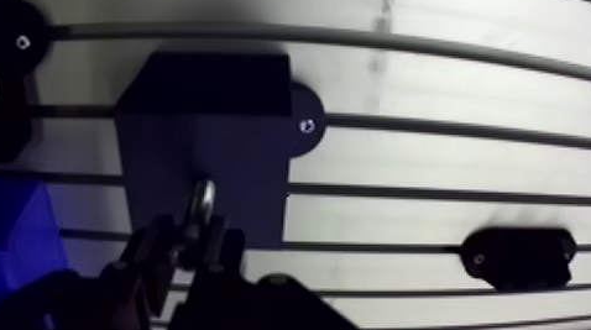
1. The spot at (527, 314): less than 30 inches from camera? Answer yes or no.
yes
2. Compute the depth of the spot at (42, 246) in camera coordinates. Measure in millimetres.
approx. 279 millimetres
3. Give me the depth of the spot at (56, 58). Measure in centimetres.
approx. 24.1 centimetres
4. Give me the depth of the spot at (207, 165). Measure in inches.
approx. 7.9 inches
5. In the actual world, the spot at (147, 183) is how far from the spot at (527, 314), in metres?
approx. 0.364 metres
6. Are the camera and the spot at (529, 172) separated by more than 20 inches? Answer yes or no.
no
